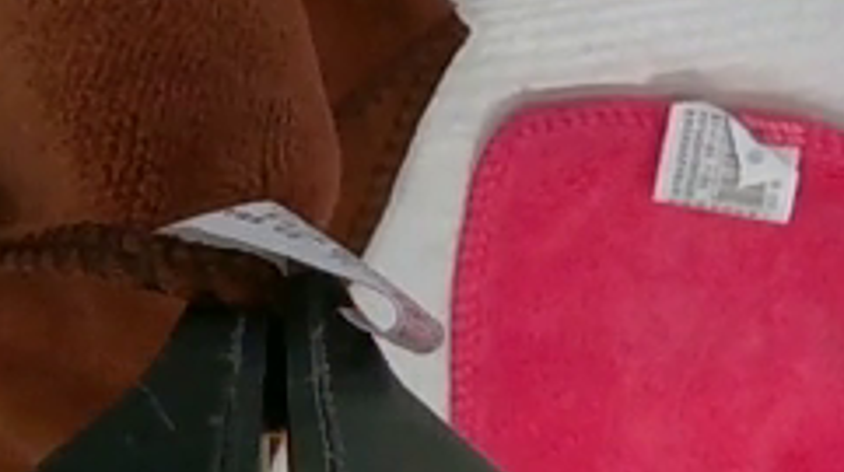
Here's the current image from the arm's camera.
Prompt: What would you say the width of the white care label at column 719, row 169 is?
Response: 0.017 m

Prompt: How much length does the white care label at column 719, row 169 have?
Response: 0.024 m

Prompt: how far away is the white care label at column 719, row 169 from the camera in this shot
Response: 0.255 m

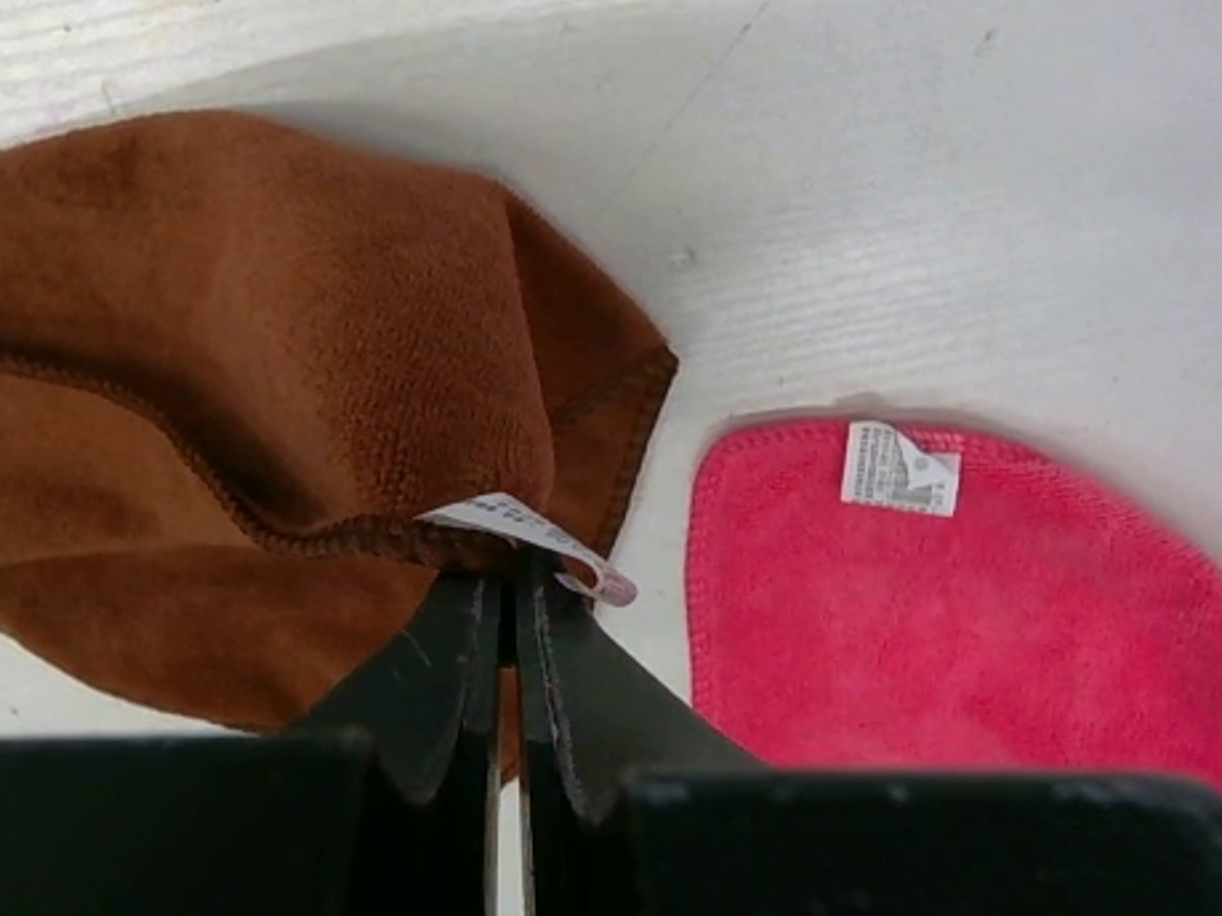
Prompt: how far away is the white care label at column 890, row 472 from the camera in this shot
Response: 0.237 m

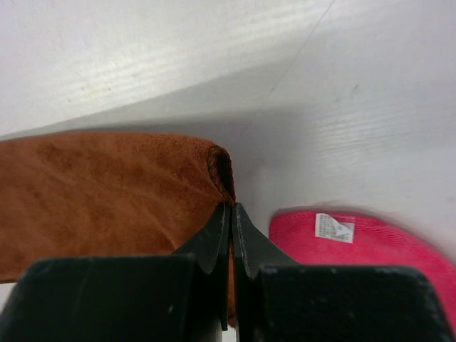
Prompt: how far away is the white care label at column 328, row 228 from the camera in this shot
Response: 0.193 m

